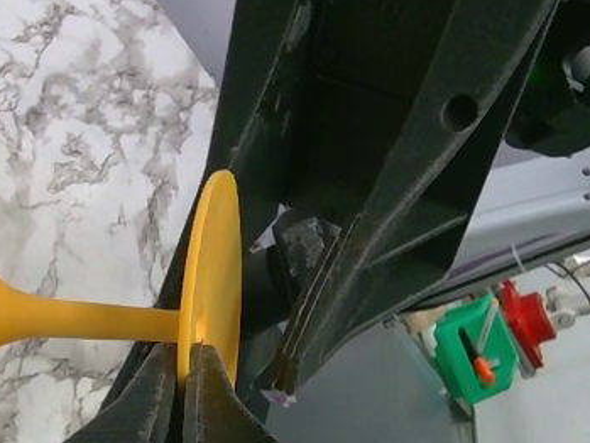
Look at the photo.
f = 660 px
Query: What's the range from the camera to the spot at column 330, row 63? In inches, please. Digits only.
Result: 8.1
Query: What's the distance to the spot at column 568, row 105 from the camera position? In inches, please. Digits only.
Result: 11.6
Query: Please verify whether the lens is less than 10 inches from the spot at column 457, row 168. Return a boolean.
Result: True
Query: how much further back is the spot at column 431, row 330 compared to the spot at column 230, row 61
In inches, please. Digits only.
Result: 31.9
